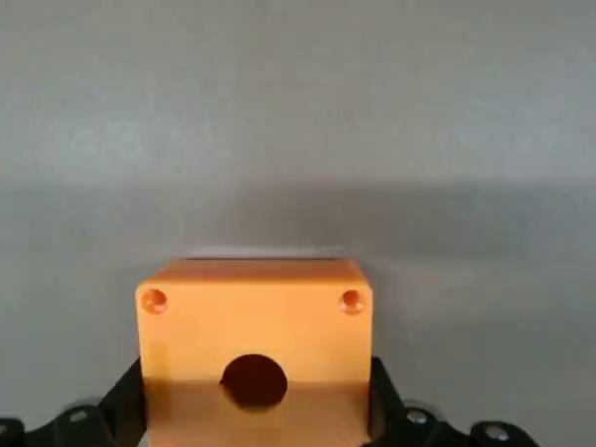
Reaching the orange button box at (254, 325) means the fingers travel 0 mm to the left, 28 mm up and 31 mm back.
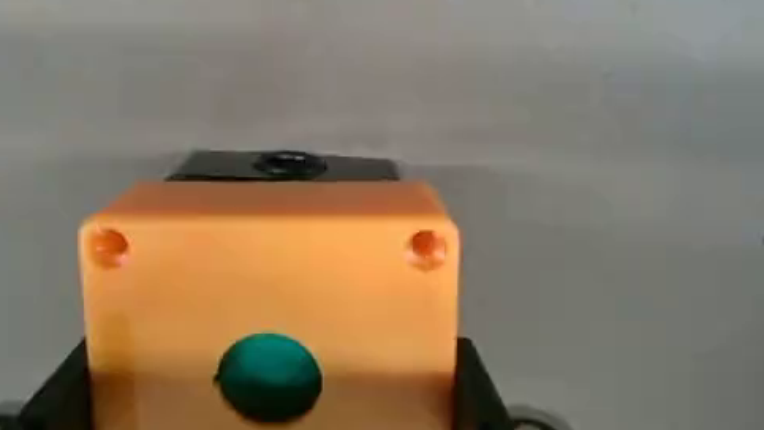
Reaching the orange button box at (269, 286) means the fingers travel 1 mm to the left, 26 mm up and 26 mm back.
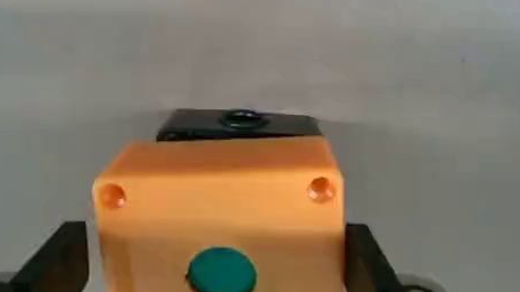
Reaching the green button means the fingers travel 2 mm to the right, 3 mm down and 23 mm back.
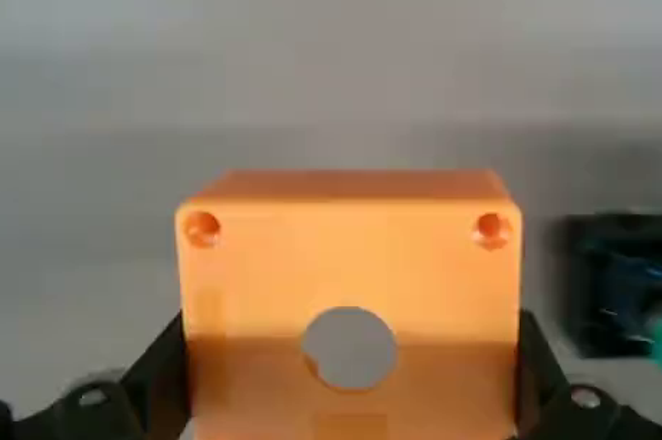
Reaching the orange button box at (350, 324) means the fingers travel 19 mm to the left, 85 mm down and 177 mm forward.
